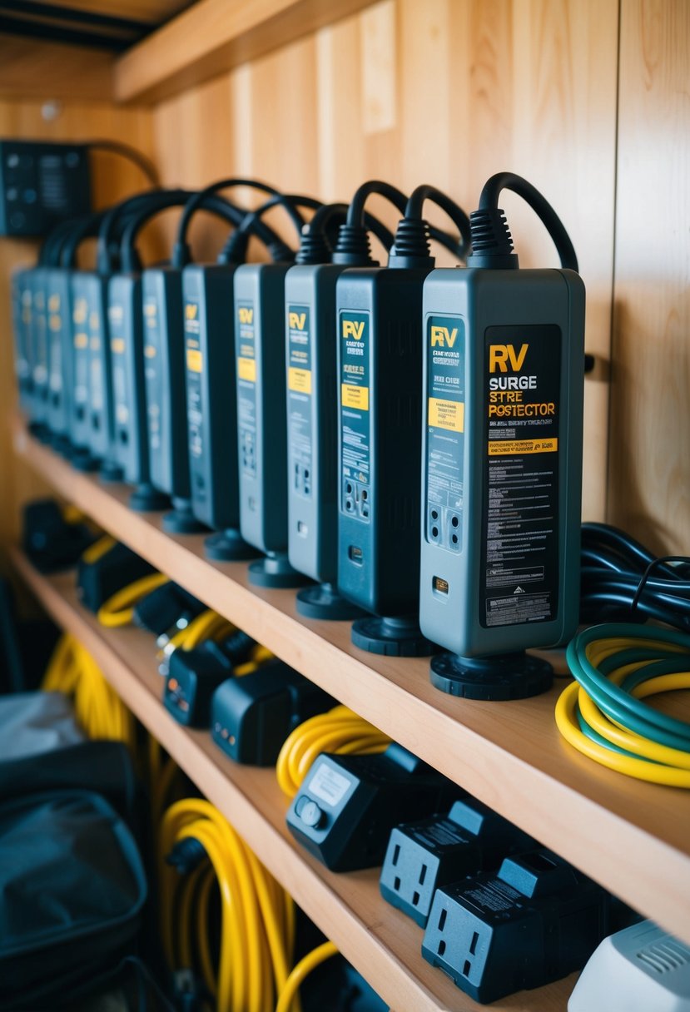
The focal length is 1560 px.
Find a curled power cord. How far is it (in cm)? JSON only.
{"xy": [325, 740], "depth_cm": 119.6}
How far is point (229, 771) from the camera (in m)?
1.273
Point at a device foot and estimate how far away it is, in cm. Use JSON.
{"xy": [492, 676], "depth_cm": 96.4}
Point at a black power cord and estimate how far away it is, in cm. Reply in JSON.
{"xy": [498, 230], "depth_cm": 92.8}
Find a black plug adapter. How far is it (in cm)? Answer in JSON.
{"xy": [515, 926], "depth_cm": 95.7}
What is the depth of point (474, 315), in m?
0.895
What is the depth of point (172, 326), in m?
1.398
